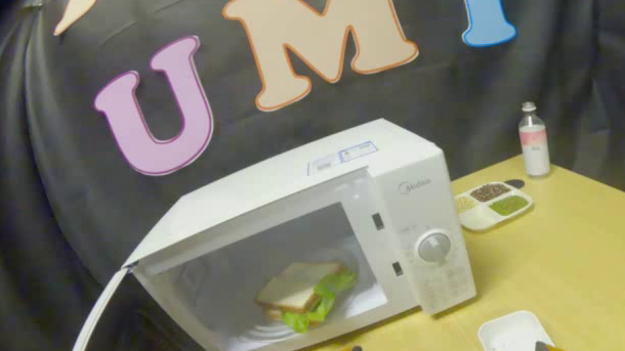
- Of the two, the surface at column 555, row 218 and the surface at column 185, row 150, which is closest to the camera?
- the surface at column 555, row 218
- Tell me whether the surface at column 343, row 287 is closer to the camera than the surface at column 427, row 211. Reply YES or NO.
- NO
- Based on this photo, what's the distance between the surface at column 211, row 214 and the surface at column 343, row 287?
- approximately 21.8 cm
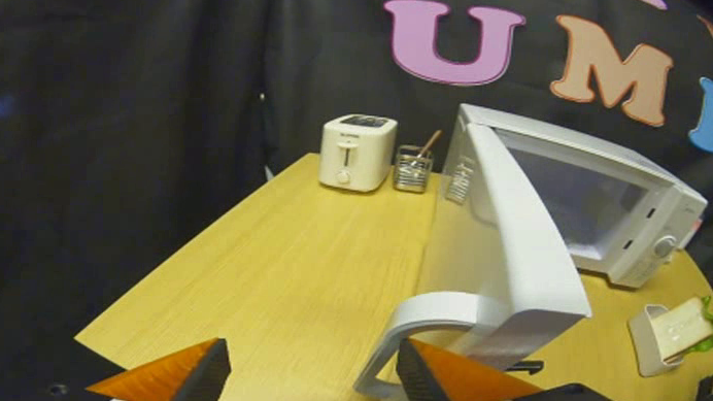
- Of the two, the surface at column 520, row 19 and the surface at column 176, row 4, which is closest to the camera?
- the surface at column 176, row 4
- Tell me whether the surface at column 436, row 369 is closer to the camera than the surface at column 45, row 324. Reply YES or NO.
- YES
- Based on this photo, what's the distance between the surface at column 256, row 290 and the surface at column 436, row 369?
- approximately 30.9 cm
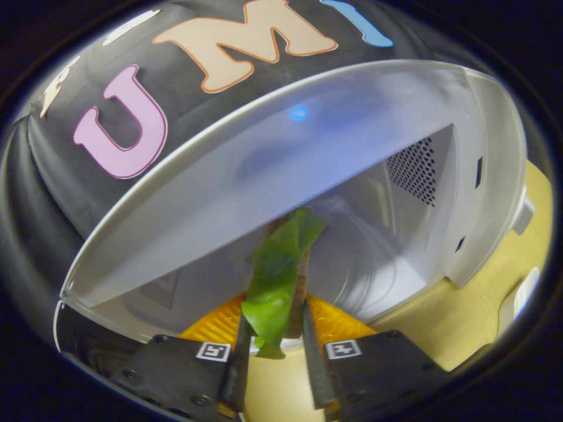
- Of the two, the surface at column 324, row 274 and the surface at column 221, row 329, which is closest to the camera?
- the surface at column 221, row 329
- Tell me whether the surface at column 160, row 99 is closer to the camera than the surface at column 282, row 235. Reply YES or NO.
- NO
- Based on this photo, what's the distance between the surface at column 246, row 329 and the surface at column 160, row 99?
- approximately 46.0 cm
